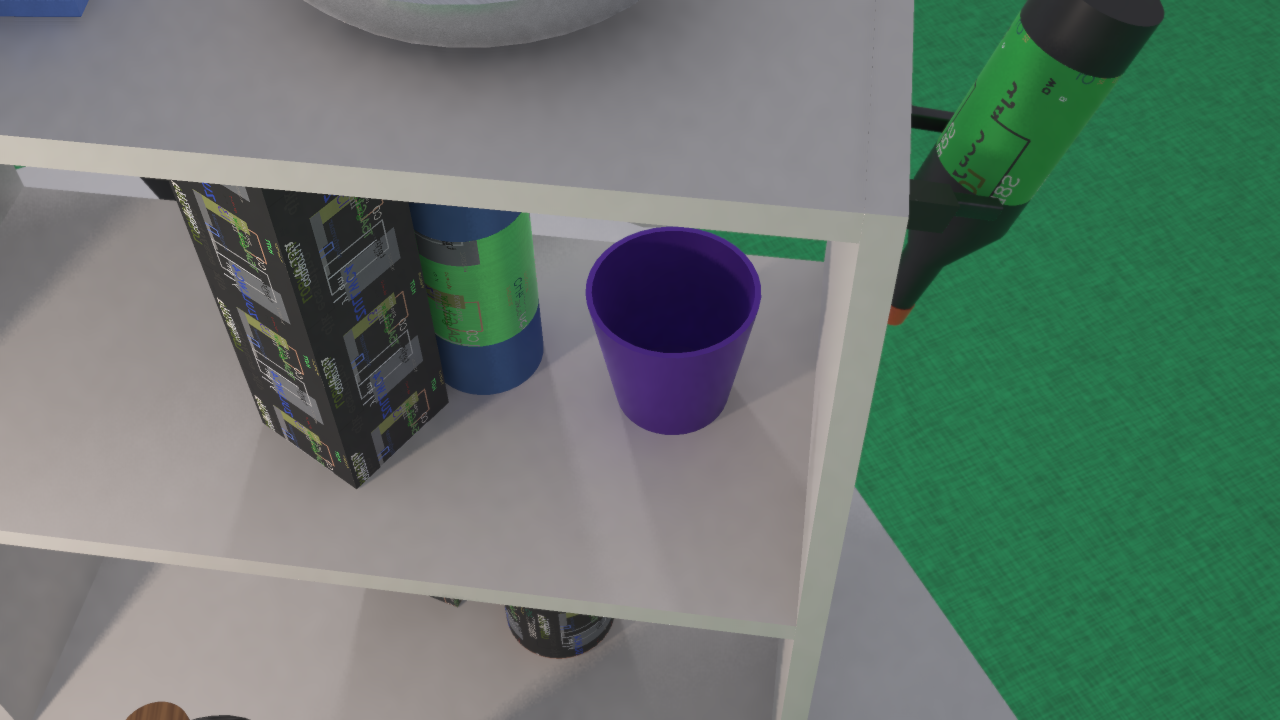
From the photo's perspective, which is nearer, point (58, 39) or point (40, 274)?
point (58, 39)

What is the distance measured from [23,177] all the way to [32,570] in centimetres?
49.3

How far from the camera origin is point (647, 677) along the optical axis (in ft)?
2.934

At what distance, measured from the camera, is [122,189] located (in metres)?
1.207

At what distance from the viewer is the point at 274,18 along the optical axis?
476 millimetres

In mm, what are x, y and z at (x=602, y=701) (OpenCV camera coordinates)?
(-24, 222, 884)

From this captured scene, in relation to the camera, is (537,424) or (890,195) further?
(537,424)

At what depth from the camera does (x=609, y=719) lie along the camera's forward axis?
2.876 ft

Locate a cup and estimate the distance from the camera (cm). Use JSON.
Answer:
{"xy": [673, 314], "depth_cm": 70.7}

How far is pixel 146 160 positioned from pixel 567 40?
0.145 metres

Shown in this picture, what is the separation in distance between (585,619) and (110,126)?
50.8 centimetres

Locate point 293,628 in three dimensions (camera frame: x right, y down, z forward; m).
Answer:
(-0.235, 0.182, 0.920)

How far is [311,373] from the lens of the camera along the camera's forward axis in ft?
1.983

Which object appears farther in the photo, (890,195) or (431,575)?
(431,575)

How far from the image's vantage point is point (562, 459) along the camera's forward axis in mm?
681

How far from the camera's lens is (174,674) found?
90.0 cm

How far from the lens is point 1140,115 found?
98.98 inches

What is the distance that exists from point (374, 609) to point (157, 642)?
145 millimetres
